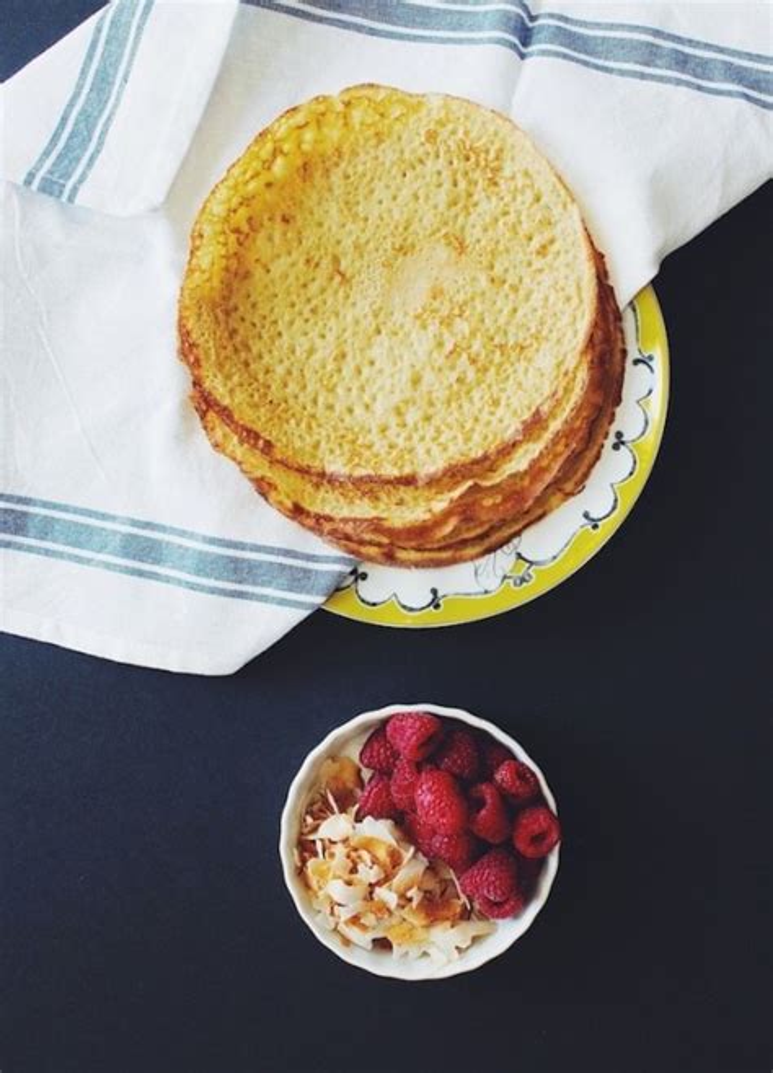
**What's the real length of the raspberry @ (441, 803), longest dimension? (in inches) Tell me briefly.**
In real life, the raspberry @ (441, 803) is about 0.9 in long.

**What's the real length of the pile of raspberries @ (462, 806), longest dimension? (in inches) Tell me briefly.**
In real life, the pile of raspberries @ (462, 806) is about 3.0 in long.

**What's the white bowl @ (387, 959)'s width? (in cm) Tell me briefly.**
To grasp the white bowl @ (387, 959), the gripper must open about 9.6 cm.

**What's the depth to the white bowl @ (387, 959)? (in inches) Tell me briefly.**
The white bowl @ (387, 959) is at a depth of 24.7 in.

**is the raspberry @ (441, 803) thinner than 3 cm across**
yes

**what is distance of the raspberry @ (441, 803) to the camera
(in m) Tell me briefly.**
Measured from the camera, the raspberry @ (441, 803) is 0.607 m away.

